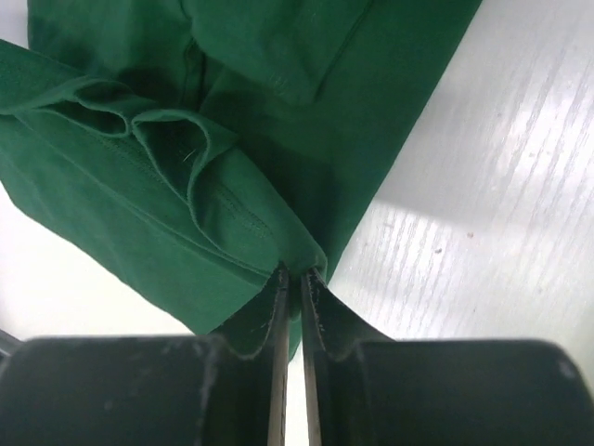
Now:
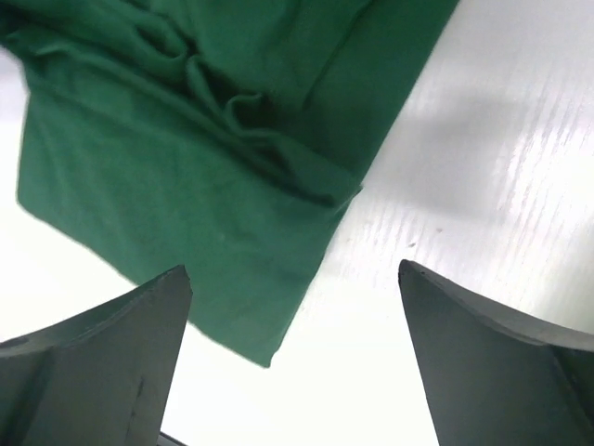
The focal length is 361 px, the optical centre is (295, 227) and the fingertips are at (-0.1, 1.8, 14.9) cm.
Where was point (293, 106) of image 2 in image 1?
[303, 97]
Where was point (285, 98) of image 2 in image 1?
[292, 90]
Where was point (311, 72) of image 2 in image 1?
[324, 56]
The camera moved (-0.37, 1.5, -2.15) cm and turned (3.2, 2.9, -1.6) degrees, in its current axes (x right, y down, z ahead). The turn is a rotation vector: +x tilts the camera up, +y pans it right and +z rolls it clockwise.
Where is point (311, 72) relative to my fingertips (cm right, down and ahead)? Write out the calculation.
In image 1: (324, 56)
Lens distortion: small
With the camera's turn undone = (324, 56) rotated by (-3.2, -2.9, 1.6) degrees = (310, 81)
Shift in y = 81 - 72 = 9 px, too small to triangulate
Depth by eye: about 18.9 cm
Right of the camera = (x - centre x) * depth / focal length = (311 - 295) * 18.9 / 361 = 0.8 cm
Down from the camera = (y - centre y) * depth / focal length = (72 - 227) * 18.9 / 361 = -8.1 cm
Offset = (right, down, depth) - fingertips = (0.8, -8.1, 18.9) - (-0.1, 1.8, 14.9) = (0.9, -9.9, 4.0) cm
Would the fingertips close on that exact spot? no
